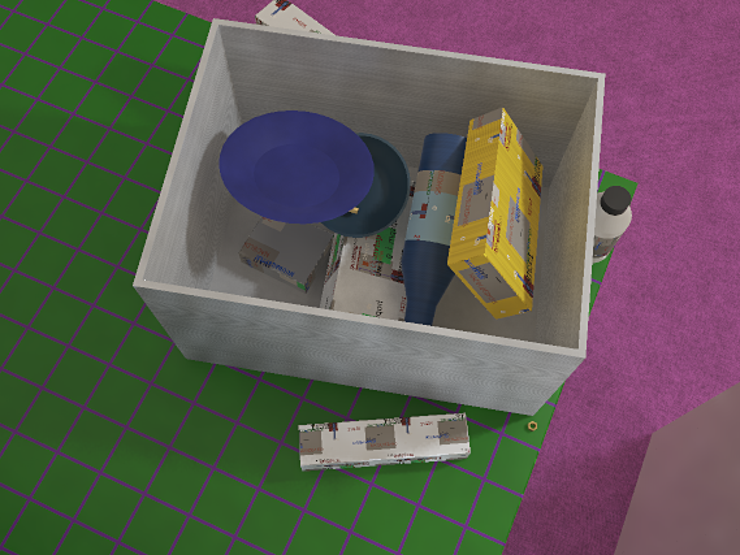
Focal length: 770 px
(1) Distance of the bottle located at column 432, row 226 from the lens?
Solution: about 798 millimetres
(2) What's the depth of point column 561, row 43 in this frame?
Solution: about 2204 millimetres
(3) Checking: how far is the plate located at column 295, row 167 from my camera right now?
Solution: about 815 millimetres
(4) What's the as-the-crow-flies distance from the plate located at column 295, row 167 to the box located at column 384, row 442?
Solution: about 305 millimetres
(5) From the camera, how far is the box located at column 384, row 442?
Solution: about 812 millimetres
(6) Could you estimate how far point column 461, row 384 is from the camera?
Solution: about 794 millimetres
